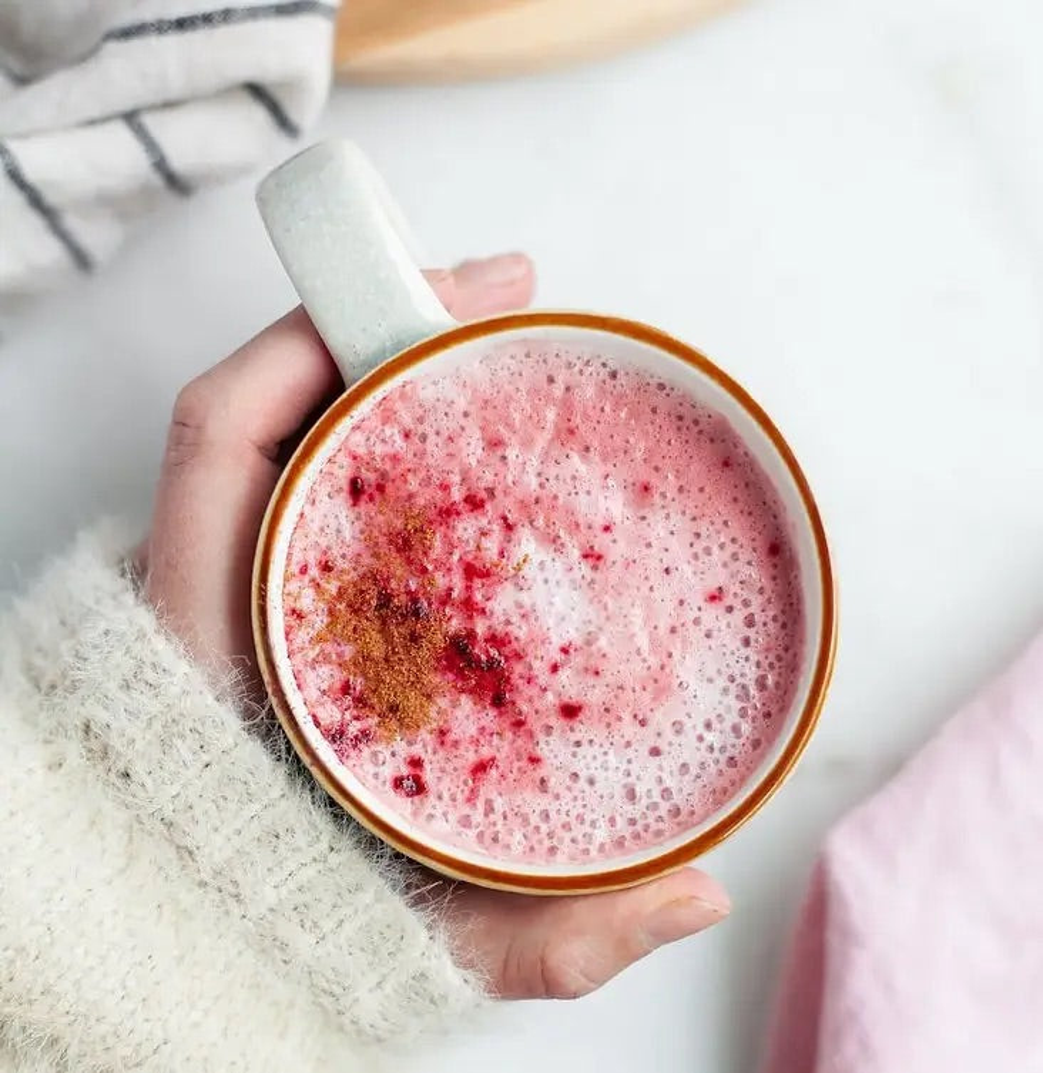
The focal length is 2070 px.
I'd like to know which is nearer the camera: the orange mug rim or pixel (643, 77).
the orange mug rim
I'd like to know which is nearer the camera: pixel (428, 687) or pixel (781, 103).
pixel (428, 687)
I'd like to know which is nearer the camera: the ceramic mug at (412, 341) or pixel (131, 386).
the ceramic mug at (412, 341)
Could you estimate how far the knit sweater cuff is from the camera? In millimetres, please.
341 mm or so.
